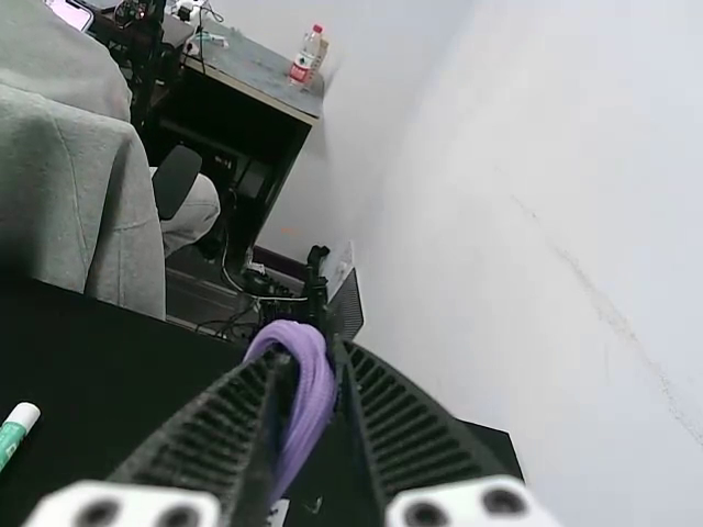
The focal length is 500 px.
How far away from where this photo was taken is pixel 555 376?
29.36 inches

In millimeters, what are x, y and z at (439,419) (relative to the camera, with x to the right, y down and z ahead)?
(19, 32, 98)

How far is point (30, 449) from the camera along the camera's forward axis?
0.42m

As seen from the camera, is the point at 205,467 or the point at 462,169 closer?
the point at 205,467

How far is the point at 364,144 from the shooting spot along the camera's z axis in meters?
2.14

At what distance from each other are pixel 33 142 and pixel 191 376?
302 mm

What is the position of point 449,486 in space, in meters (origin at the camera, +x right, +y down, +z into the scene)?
(0.017, 0.037, 0.081)

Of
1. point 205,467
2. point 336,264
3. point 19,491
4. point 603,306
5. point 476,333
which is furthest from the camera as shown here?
point 336,264

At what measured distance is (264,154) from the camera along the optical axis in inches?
81.04

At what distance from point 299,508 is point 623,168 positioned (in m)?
0.67

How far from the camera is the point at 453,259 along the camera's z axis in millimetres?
1184

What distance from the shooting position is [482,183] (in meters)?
1.18

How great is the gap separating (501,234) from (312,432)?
38.02 inches

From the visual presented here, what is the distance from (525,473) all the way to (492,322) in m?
0.29

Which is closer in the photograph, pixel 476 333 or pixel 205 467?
pixel 205 467

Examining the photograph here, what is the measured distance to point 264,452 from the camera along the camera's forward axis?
0.10 m

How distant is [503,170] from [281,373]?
1.09 metres

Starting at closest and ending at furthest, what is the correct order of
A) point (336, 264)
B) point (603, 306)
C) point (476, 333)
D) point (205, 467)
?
point (205, 467)
point (603, 306)
point (476, 333)
point (336, 264)

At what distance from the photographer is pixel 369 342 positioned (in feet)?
4.86

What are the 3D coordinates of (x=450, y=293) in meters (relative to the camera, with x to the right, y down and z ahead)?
(0.245, 0.081, 1.135)

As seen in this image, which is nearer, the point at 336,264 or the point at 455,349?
the point at 455,349

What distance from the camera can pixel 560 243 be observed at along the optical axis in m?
0.84
